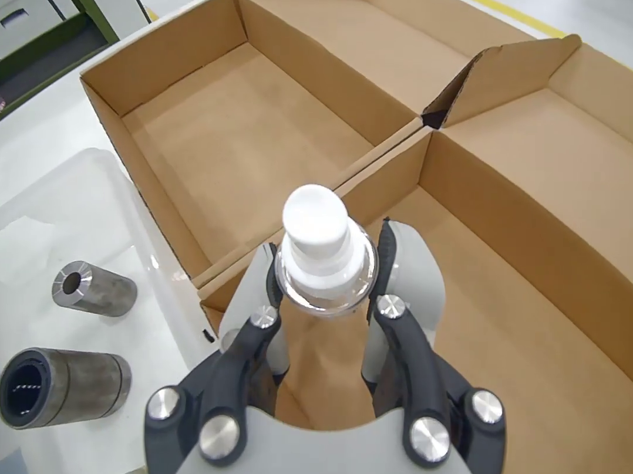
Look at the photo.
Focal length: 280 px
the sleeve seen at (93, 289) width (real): 4 cm
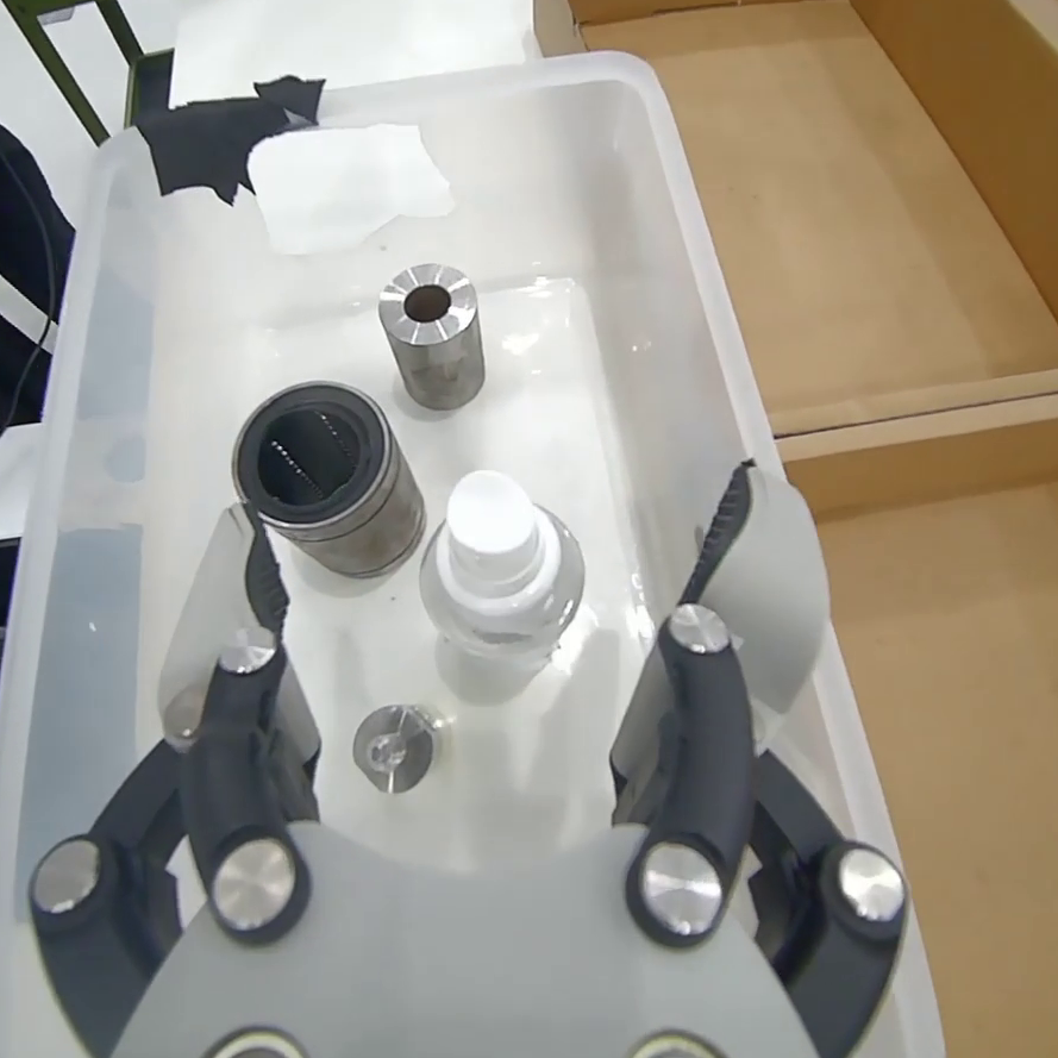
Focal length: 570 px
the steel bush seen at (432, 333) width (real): 3 cm
